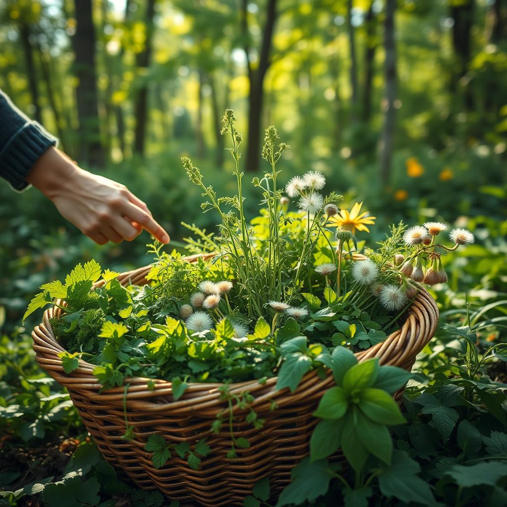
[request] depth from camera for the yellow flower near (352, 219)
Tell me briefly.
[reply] Close to 0.76 m.
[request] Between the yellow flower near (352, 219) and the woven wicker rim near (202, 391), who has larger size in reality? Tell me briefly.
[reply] The woven wicker rim, by longest dimension.
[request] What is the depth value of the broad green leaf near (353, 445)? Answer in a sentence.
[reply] It's 0.61 m away.
